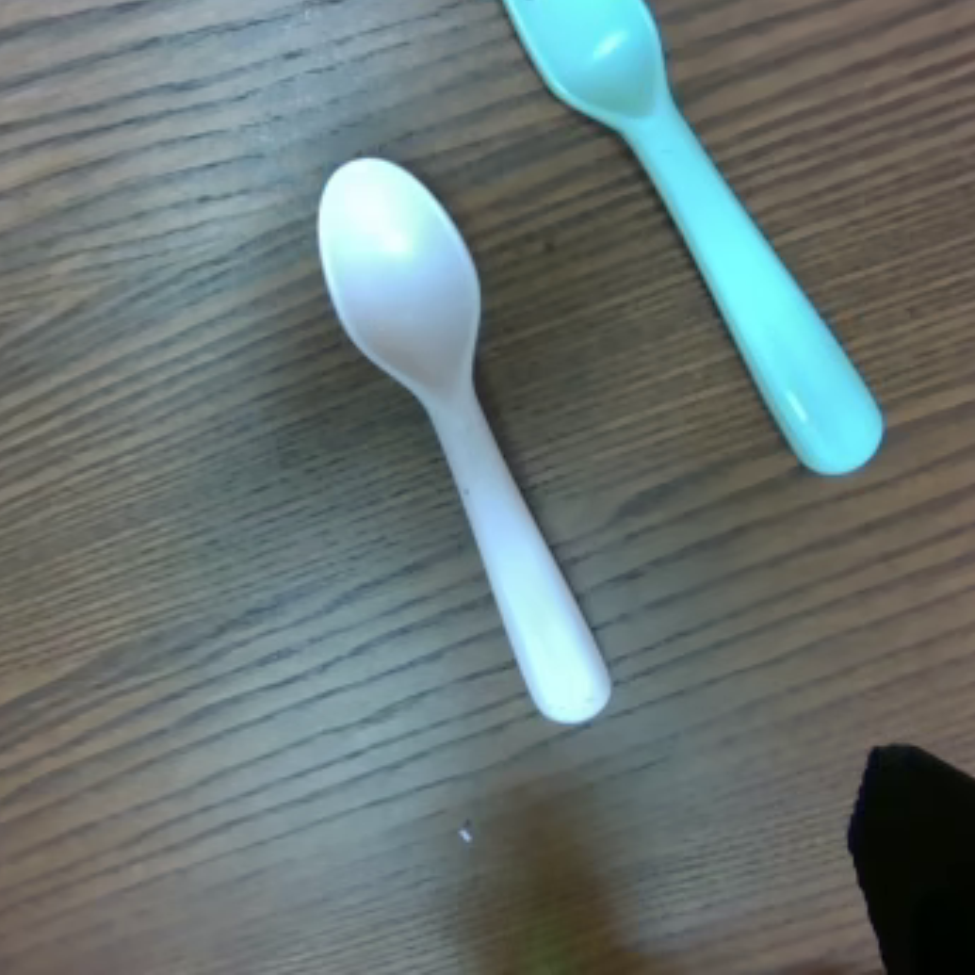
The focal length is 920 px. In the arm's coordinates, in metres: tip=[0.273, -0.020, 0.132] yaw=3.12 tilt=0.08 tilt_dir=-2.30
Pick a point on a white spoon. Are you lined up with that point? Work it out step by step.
White spoon: at (402, 284)
Spot straight below the gripper: (376, 398)
Error right in the image ≈ 0.005 m
Error up in the image ≈ 0.031 m
Image right, in the arm's axes = (cos(yaw), sin(yaw)) = (cos(3.12), sin(3.12)) = (-1.000, 0.022)
Image up, in the arm's axes = (-sin(yaw), cos(yaw)) = (-0.022, -1.000)
Move = error right × image right + error up × image up = 0.005 × (-1.000, 0.022) + 0.031 × (-0.022, -1.000) = (-0.006, -0.031) m
Goal = tip + move = (0.273, -0.020) + (-0.006, -0.031) = (0.267, -0.051) m
Length of the move = √((-0.006)² + (-0.031)²) = 0.032 m
Lined up (within 0.02 m)? 0.032 ≥ 0.02, so no
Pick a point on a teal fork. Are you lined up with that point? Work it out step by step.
Teal fork: at (577, 12)
Spot straight below the gripper: (376, 398)
Error right in the image ≈ 0.042 m
Error up in the image ≈ 0.087 m
Image right, in the arm's axes = (cos(yaw), sin(yaw)) = (cos(3.12), sin(3.12)) = (-1.000, 0.022)
Image up, in the arm's axes = (-sin(yaw), cos(yaw)) = (-0.022, -1.000)
Move = error right × image right + error up × image up = 0.042 × (-1.000, 0.022) + 0.087 × (-0.022, -1.000) = (-0.044, -0.086) m
Goal = tip + move = (0.273, -0.020) + (-0.044, -0.086) = (0.229, -0.106) m
Length of the move = √((-0.044)² + (-0.086)²) = 0.097 m
Lined up (within 0.02 m)? 0.097 ≥ 0.02, so no
